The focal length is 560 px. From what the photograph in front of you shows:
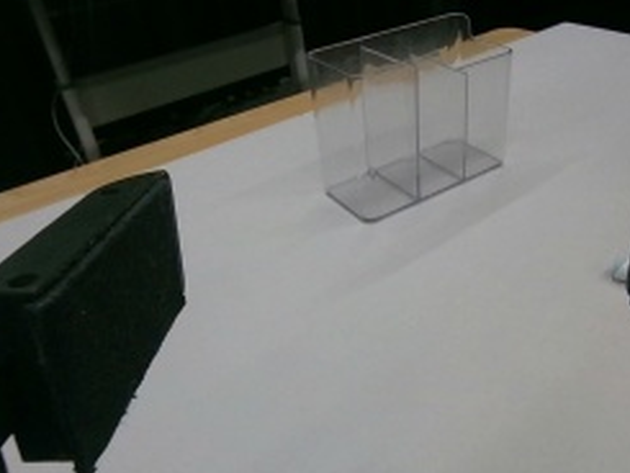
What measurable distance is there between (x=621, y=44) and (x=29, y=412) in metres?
0.699

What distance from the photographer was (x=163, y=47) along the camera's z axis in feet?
6.880

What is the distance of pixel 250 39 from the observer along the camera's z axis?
1920 millimetres

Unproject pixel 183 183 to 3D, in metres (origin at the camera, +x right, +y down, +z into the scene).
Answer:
(-0.102, -0.042, 0.453)

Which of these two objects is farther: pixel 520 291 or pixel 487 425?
pixel 520 291

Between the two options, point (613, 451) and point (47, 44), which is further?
point (47, 44)

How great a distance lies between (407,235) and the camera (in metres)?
0.354

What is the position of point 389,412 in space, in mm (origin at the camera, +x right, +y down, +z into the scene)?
(34, 78, 246)

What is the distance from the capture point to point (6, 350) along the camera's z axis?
70 mm

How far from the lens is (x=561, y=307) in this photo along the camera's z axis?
0.282 meters

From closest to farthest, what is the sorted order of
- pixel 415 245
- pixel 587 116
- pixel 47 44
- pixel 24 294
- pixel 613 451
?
pixel 24 294 → pixel 613 451 → pixel 415 245 → pixel 587 116 → pixel 47 44

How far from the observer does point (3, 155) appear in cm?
177.7

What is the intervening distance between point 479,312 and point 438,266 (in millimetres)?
44

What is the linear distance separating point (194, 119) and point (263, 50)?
19.14 inches

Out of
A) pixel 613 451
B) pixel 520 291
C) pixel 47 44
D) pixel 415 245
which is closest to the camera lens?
pixel 613 451

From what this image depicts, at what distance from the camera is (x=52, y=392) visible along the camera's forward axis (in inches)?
2.81

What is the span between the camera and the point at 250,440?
246mm

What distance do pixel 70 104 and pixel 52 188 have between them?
49.43 inches

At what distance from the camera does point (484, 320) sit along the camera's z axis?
28.4 cm

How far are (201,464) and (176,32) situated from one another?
2.084 metres

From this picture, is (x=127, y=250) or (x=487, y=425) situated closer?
(x=127, y=250)

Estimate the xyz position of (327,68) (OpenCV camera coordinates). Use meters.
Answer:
(0.009, -0.104, 0.343)

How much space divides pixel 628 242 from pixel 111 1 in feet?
6.611
